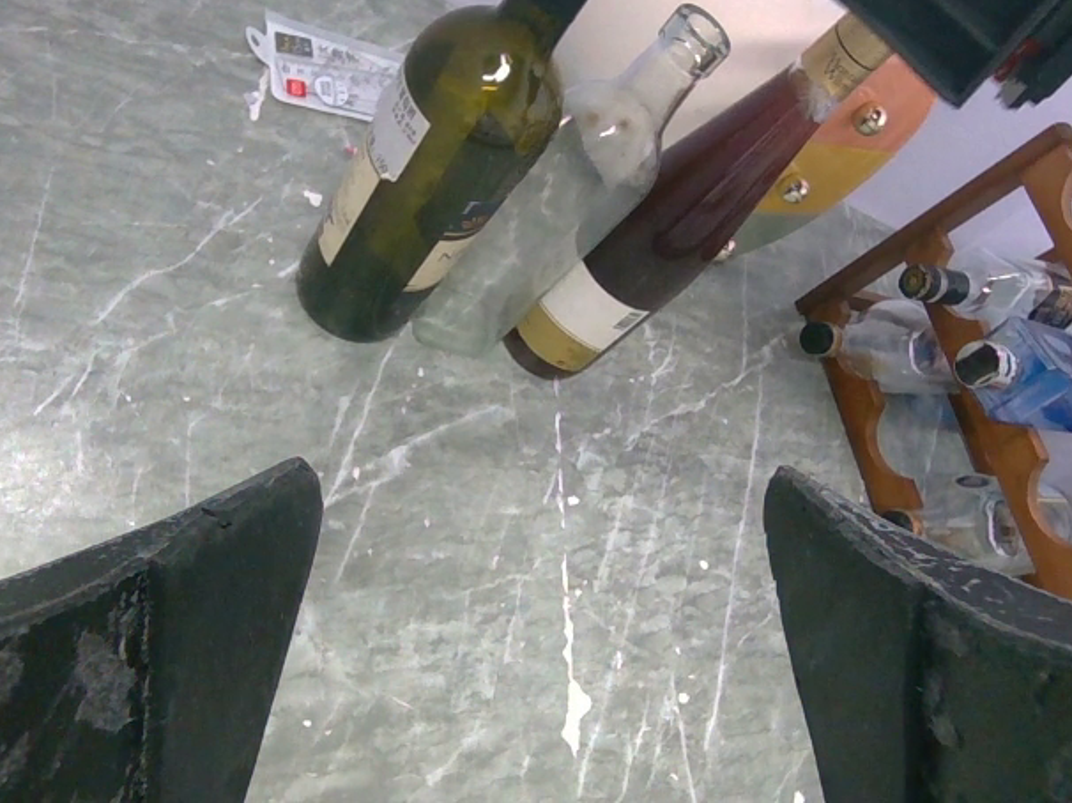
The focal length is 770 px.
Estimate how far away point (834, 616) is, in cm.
10.9
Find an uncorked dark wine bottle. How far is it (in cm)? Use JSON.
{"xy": [471, 103], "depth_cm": 32.1}
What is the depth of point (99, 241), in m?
0.406
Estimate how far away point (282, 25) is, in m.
0.543
